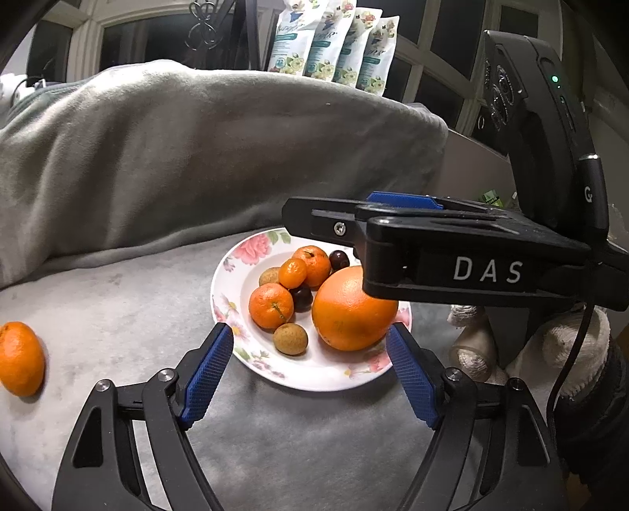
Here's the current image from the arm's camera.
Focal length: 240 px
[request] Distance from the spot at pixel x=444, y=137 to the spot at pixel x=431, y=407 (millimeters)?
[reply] 451 mm
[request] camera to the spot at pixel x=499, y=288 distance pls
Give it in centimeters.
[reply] 4.7 cm
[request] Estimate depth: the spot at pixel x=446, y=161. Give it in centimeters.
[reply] 41.7 cm
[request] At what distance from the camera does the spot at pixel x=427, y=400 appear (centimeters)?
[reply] 6.7 cm
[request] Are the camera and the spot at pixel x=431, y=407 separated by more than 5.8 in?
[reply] no
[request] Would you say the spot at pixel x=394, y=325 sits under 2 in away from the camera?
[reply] no
